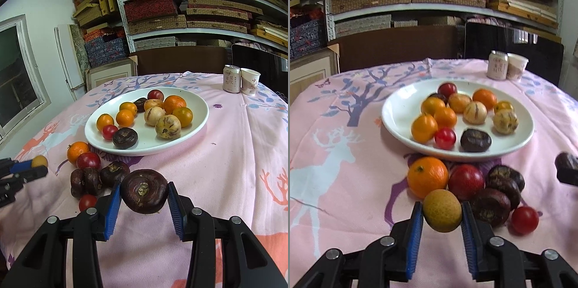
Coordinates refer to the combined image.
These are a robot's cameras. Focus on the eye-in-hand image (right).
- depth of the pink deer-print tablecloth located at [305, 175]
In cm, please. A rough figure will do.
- 20 cm
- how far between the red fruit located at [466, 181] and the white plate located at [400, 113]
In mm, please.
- 189 mm
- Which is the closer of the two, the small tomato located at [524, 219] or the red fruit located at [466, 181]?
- the small tomato
